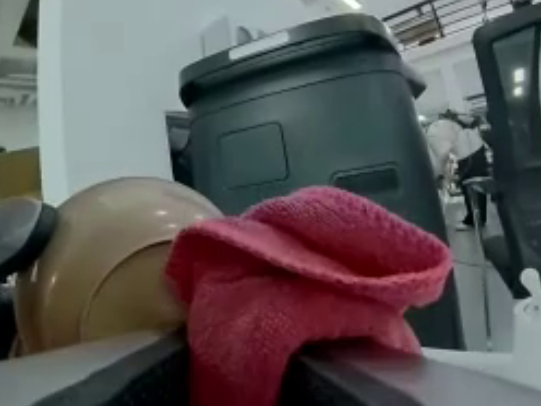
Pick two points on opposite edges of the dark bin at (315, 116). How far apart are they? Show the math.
Real size: about 51.9 cm
Opposite edges: (190, 158), (417, 125)
Apparent size = sqrt((417 - 190)^2 + (158 - 125)^2) = 229 px
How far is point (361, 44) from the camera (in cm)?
61.6
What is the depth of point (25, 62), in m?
3.155
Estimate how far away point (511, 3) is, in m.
3.772
